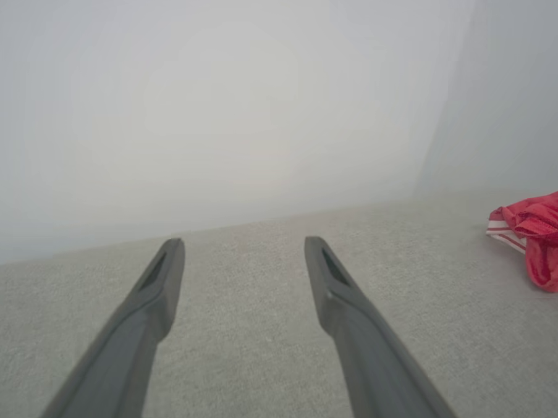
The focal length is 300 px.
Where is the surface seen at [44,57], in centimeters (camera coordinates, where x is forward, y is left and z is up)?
(31.4, 27.2, 17.7)

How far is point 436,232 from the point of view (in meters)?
0.40

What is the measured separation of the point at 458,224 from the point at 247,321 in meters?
0.32

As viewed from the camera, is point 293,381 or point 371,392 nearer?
point 371,392

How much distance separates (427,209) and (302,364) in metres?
0.32

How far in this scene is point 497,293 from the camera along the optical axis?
11.93 inches

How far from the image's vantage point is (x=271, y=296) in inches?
10.92

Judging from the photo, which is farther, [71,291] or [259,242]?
[259,242]

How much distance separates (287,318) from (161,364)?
0.10 m

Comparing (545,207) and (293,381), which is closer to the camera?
(293,381)

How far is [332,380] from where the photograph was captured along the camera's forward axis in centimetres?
21.5

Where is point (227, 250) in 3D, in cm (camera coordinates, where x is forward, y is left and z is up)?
(33.3, 5.8, -4.7)

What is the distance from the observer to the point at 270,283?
0.959ft

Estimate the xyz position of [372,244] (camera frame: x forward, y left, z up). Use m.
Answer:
(0.359, -0.105, -0.041)

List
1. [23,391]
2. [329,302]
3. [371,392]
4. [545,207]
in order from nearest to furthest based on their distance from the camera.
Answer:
[371,392]
[329,302]
[23,391]
[545,207]

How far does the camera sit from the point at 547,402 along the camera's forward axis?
0.712 feet

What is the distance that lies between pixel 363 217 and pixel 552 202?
0.20 meters

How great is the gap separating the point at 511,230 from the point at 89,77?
1.766ft

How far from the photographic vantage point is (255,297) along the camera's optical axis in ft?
0.90

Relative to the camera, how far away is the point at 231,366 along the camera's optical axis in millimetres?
216

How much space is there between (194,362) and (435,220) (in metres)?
0.35

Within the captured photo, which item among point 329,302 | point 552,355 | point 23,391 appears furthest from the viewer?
point 552,355

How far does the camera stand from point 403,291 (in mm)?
296
